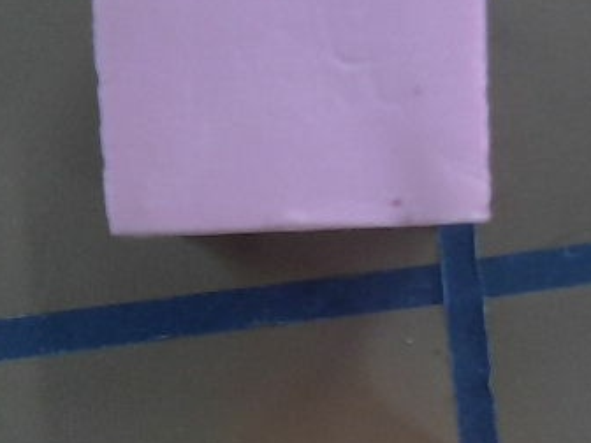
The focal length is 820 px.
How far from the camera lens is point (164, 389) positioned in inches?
7.63

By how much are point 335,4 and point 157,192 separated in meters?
0.042

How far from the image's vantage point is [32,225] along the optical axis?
0.195 m

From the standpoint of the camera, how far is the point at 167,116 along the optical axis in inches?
5.38

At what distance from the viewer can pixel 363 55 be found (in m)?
0.135

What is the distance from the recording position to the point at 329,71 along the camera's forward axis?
135 mm

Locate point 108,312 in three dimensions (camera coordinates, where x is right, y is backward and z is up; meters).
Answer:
(-0.043, -0.194, -0.021)

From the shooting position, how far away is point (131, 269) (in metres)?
0.194

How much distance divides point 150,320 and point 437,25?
0.099m

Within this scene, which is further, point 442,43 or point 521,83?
point 521,83

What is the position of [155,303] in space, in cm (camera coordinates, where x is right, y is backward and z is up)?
(-3.2, -19.4, -1.9)

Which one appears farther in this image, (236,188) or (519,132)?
(519,132)

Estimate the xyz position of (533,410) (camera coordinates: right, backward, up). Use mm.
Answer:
(57, -191, -46)

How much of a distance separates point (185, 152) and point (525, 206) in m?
0.091

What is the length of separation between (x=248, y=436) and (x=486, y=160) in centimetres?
9.5

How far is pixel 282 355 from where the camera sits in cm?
19.3

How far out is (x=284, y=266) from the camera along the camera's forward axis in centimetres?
19.3

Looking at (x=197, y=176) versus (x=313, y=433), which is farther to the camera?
(x=313, y=433)

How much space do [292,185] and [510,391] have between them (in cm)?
8.9

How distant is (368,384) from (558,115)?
3.07 inches

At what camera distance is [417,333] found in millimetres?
192
